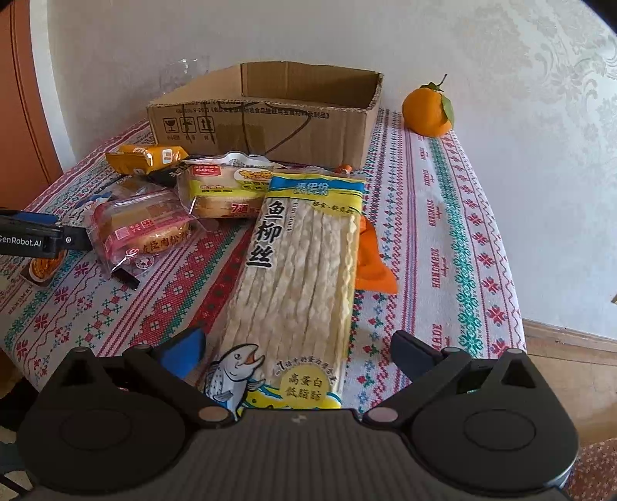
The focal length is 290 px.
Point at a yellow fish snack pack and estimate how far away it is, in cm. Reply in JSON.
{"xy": [281, 347], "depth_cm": 13.1}
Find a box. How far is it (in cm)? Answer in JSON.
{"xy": [279, 110], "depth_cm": 23.3}
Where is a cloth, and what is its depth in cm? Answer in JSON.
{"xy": [427, 205], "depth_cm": 24.6}
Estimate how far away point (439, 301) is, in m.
0.17
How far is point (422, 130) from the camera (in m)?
0.37
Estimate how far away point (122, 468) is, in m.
0.03
